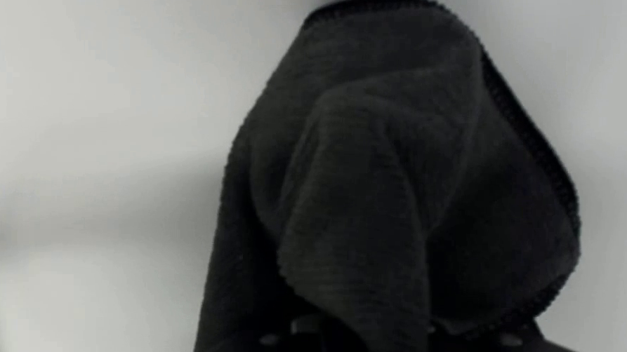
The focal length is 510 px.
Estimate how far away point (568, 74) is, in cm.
17.1
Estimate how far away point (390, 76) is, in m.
0.125
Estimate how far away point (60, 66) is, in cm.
16.5
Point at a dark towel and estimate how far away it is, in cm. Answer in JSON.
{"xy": [398, 206], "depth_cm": 11.4}
